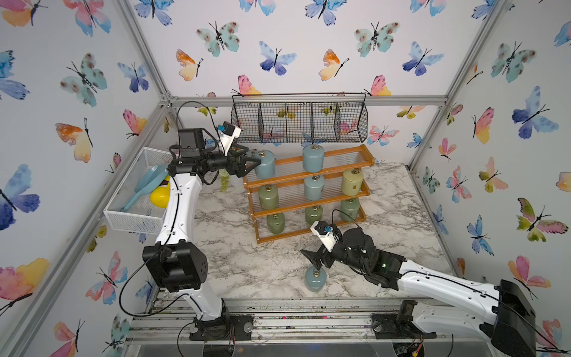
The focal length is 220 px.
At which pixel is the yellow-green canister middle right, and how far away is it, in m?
(351, 182), 0.871 m
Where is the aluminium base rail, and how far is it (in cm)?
(320, 321), 77.7 cm
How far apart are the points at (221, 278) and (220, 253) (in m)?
0.10
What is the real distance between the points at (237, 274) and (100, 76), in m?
0.79
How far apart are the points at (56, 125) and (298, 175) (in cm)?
66.0
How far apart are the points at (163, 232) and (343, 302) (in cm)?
66.3
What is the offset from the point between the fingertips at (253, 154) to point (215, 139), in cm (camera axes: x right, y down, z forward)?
-9.0, -3.0, -9.9
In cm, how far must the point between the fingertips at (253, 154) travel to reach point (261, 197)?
17.2
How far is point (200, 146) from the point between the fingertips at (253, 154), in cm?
17.4
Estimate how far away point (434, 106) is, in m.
0.98
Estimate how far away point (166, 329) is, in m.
0.76
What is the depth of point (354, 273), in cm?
87.2
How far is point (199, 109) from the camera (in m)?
1.00
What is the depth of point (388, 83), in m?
0.92
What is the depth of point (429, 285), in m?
0.49
